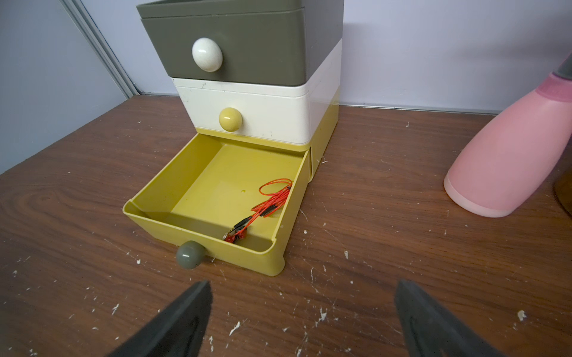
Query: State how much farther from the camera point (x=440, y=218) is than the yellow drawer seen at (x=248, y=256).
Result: 2.4 in
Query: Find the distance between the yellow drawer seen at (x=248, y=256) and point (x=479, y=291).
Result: 9.5 in
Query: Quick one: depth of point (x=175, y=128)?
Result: 19.6 in
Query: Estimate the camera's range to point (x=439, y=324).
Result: 2.6 in
